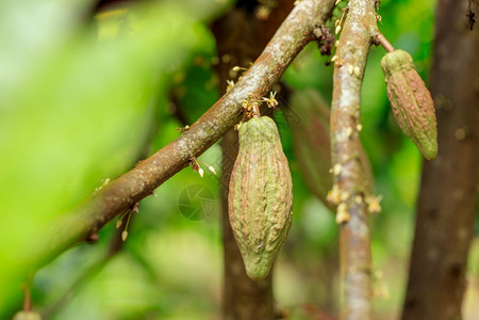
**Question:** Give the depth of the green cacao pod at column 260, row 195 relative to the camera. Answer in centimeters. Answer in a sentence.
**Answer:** The depth of the green cacao pod at column 260, row 195 is 67.4 cm.

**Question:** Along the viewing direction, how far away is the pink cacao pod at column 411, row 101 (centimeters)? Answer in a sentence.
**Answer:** The z-distance from the camera to the pink cacao pod at column 411, row 101 is 70.2 cm.

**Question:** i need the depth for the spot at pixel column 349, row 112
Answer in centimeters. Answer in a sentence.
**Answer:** From the lens, the spot at pixel column 349, row 112 is about 61.9 cm away.

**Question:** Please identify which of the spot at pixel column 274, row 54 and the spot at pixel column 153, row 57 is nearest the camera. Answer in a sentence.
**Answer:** Of the spot at pixel column 274, row 54 and the spot at pixel column 153, row 57, the one in front from the camera's view is the spot at pixel column 153, row 57.

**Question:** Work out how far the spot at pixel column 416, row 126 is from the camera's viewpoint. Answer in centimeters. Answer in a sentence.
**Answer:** Measured from the camera, the spot at pixel column 416, row 126 is 70.3 cm away.

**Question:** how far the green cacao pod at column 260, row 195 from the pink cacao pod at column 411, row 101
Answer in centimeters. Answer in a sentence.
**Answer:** From the green cacao pod at column 260, row 195 to the pink cacao pod at column 411, row 101 it is 14.0 cm.

